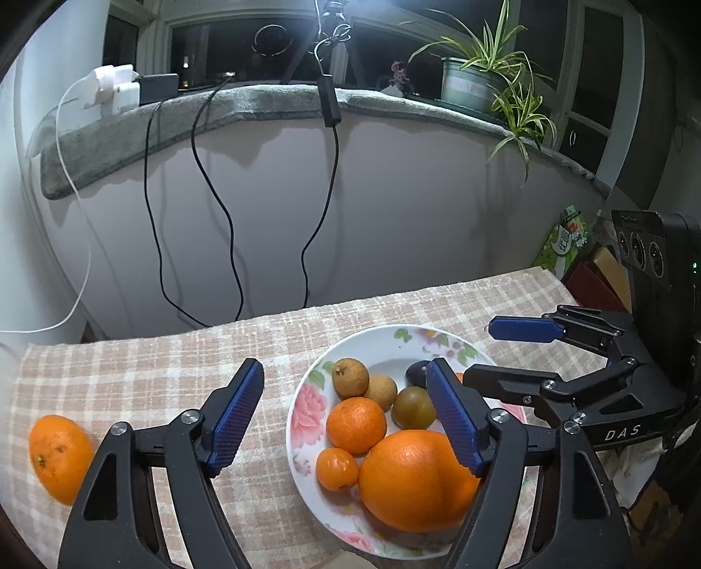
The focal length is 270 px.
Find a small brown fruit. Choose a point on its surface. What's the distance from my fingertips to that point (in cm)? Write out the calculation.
Where the fingertips would meet: pixel (344, 361), depth ≈ 13.1 cm
Small brown fruit: pixel (349, 374), depth ≈ 17.1 cm
Ahead = object depth - fingertip depth = 17.1 - 13.1 = 4.0 cm
Right of the fingertips ≈ 0.3 cm
Down from the fingertips ≈ 2.0 cm
Distance = √(ahead² + right² + down²) = √(4.0² + 0.3² + 2.0²) = 4.5 cm
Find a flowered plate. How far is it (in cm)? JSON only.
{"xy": [388, 350], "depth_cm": 21.0}
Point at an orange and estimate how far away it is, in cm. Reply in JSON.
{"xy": [356, 423], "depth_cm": 14.5}
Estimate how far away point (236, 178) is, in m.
0.308
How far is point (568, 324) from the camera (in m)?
0.142
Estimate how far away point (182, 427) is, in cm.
6.5
